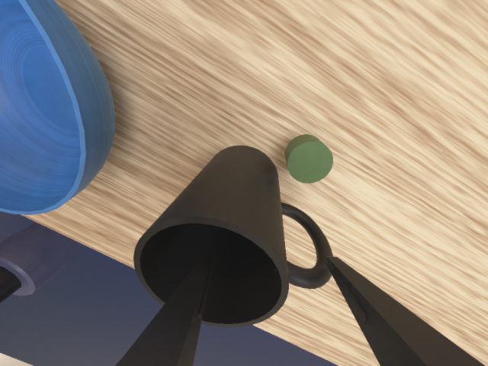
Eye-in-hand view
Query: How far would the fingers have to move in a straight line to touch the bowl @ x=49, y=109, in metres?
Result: 0.227
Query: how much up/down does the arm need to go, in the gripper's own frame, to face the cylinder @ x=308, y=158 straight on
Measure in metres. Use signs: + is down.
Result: -0.050
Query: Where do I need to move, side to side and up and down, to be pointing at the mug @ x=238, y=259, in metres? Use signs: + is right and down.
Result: [-0.018, 0.019]
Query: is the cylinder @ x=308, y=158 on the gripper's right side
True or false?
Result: True.
